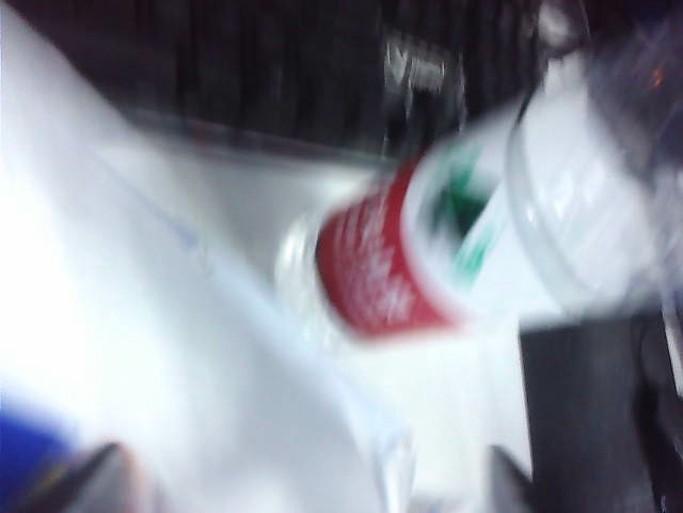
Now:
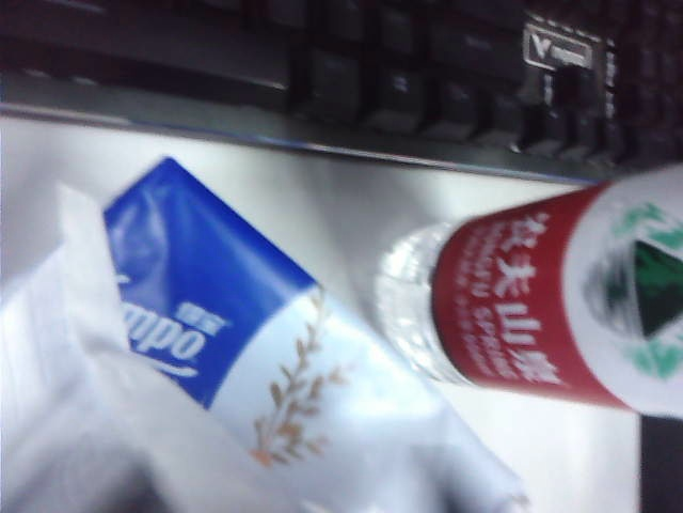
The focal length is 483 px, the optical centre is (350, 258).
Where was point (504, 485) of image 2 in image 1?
[383, 412]
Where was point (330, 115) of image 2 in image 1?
[218, 113]
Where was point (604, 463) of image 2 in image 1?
[495, 430]
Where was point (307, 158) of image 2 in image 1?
[207, 160]
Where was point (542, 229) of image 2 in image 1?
[390, 189]
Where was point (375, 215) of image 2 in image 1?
[269, 207]
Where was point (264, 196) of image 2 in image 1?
[164, 187]
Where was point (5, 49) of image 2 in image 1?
out of view
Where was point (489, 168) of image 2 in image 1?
[364, 165]
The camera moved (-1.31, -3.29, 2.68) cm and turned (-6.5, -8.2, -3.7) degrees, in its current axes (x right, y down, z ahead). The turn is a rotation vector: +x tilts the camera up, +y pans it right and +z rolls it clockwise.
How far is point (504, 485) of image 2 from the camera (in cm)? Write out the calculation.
Match in image 1: (383, 412)
Lens distortion: small
Without the rotation = (383, 412) rotated by (6.5, 8.2, 3.7) degrees = (443, 360)
Disparity in y = 360 - 485 = -125 px
Pixels from centre = 360 - 258 = 102 px
Depth = (focal length * move down - pixels from centre * move ahead) / disparity = (483 * (-3.29) - 102 * 2.68) / (-125) = (-1589.07 - 273.36) / (-125) = -1862.43 / (-125) = 14.9 cm
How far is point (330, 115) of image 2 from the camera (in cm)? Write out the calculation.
Match in image 1: (218, 113)
Lens distortion: small
Without the rotation = (218, 113) rotated by (6.5, 8.2, 3.7) degrees = (297, 50)
Disparity in y = 50 - 115 = -65 px
Pixels from centre = 50 - 258 = -208 px
Depth = (focal length * move down - pixels from centre * move ahead) / disparity = (483 * (-3.29) - (-208) * 2.68) / (-65) = (-1589.07 - (-557.44)) / (-65) = -1031.63 / (-65) = 15.9 cm
